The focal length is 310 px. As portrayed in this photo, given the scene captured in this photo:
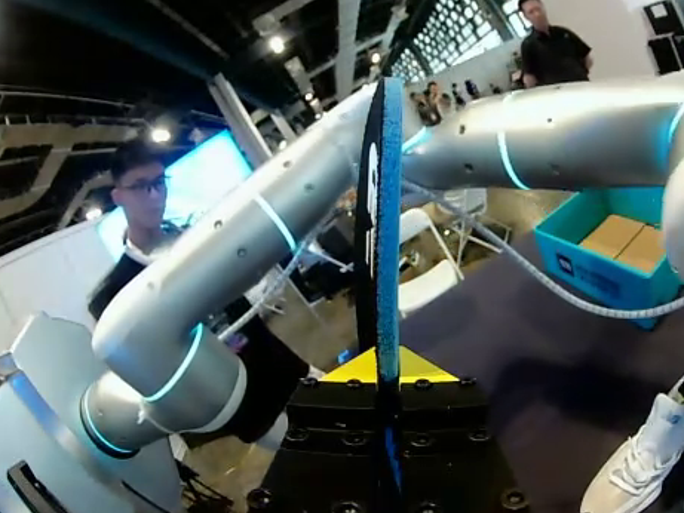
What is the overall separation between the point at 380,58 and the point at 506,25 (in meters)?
3.156

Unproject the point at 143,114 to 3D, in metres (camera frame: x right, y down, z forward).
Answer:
(-4.188, -2.707, 4.949)

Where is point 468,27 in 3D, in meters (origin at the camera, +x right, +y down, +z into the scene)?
(2.704, -5.273, 5.314)

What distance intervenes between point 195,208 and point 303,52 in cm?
615.6

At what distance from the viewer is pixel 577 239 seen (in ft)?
2.218

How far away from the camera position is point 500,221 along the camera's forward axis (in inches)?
104.00

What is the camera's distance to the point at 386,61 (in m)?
6.372

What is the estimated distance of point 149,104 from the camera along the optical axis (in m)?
4.824

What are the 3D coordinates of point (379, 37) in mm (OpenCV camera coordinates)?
(699, -5188, 6086)

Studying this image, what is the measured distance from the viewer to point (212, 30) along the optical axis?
13.532 ft

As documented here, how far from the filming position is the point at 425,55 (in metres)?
6.041

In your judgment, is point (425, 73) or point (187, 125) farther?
point (425, 73)

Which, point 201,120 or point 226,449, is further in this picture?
point 201,120

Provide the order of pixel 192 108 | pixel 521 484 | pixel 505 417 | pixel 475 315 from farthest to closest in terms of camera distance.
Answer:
pixel 192 108, pixel 475 315, pixel 505 417, pixel 521 484

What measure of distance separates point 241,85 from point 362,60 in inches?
116.36

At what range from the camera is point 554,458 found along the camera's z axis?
1.095 ft

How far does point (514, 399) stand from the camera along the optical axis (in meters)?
0.489

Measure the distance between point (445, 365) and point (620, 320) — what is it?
1.379ft

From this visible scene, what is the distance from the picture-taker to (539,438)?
0.385 meters

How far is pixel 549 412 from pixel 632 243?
48.3cm

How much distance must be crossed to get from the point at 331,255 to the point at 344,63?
18.542 ft

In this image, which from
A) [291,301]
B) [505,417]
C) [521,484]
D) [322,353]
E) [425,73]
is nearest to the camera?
[521,484]
